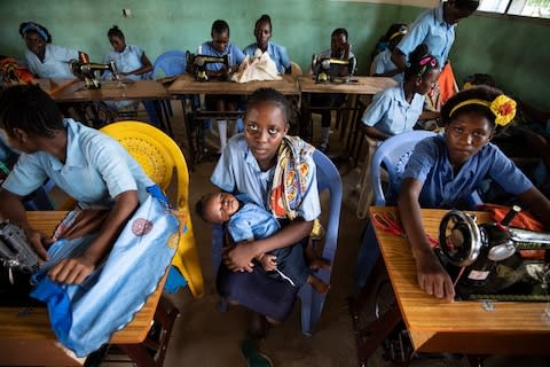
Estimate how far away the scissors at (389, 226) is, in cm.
130.3
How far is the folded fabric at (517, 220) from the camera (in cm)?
128.9
